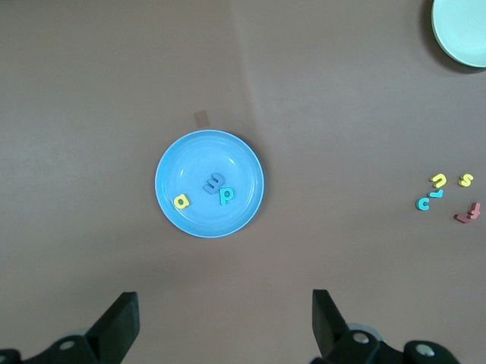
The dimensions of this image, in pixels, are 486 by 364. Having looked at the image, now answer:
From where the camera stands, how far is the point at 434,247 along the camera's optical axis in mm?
586

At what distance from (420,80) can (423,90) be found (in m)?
0.02

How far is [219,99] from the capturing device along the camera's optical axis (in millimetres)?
547

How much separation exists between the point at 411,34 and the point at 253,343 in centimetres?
67.2

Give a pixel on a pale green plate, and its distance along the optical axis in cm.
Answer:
(456, 46), 54.3 cm

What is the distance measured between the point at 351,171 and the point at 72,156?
53.1 centimetres

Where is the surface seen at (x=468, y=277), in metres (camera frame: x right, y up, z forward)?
(0.453, -0.189, 0.594)

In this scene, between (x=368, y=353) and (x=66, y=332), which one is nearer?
(x=368, y=353)

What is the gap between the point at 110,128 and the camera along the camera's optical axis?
0.55 metres

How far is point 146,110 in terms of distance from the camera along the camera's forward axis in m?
0.54

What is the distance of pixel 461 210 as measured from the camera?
1.910 feet

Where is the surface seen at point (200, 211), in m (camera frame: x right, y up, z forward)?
(-0.084, -0.051, 0.559)

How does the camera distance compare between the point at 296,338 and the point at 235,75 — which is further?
the point at 296,338

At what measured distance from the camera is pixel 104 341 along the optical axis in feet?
0.38

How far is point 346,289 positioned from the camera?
58.7cm

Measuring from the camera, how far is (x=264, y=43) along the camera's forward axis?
54.1cm

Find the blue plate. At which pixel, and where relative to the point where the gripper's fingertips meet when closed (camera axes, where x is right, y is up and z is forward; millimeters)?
(205, 156), offset (-66, 116, 386)

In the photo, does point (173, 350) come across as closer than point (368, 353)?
No

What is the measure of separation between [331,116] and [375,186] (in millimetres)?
161
